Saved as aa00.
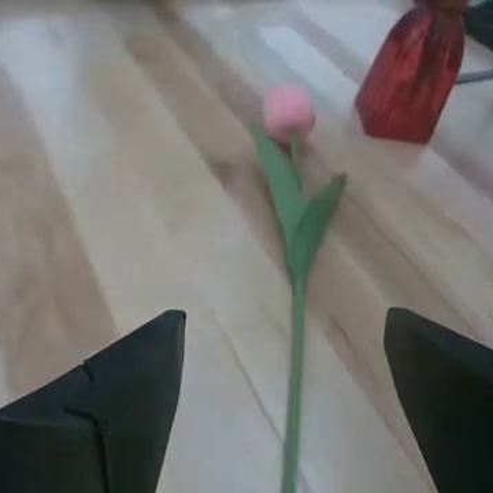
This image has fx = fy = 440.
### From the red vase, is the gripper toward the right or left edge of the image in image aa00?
left

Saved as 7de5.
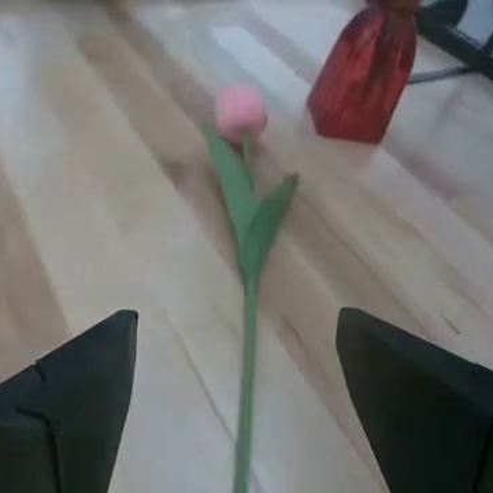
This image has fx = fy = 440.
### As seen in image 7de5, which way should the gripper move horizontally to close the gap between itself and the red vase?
right

